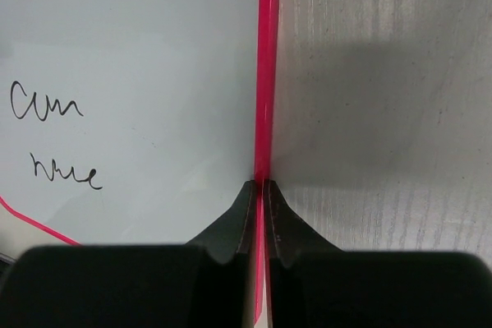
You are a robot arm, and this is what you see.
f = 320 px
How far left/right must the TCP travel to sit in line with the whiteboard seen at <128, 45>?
left 6.2cm
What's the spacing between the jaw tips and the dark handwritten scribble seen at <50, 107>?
15.2cm
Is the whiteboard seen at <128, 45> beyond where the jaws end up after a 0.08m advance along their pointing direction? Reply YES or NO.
NO
